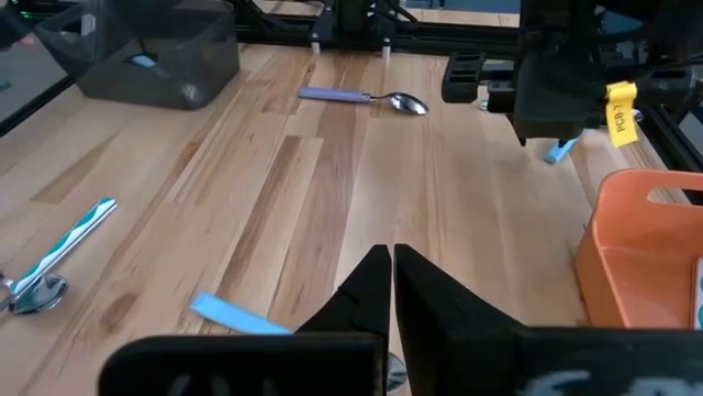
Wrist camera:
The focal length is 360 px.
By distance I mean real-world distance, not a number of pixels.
Straight-line distance, the point at (270, 255) to the point at (291, 226)? Reply in plain English.
=> ~3 cm
Find the distance between the point at (291, 226) and the camera. Reply in plain English.
=> I'd say 32 cm.
Of the two, the point at (551, 259) and the point at (78, 347), which one is farther back? Reply in plain English.
=> The point at (551, 259) is the more distant one.
How far away from the viewer does the point at (244, 210) sit? Reply in plain English.
=> Looks like 33 cm.
How much distance lies between the point at (272, 178) and the point at (551, 259), point to point? Reply in plain English.
=> Looks like 26 cm.
How much distance separates the camera from the point at (272, 178)? Reply in plain English.
=> Roughly 36 cm from the viewpoint.
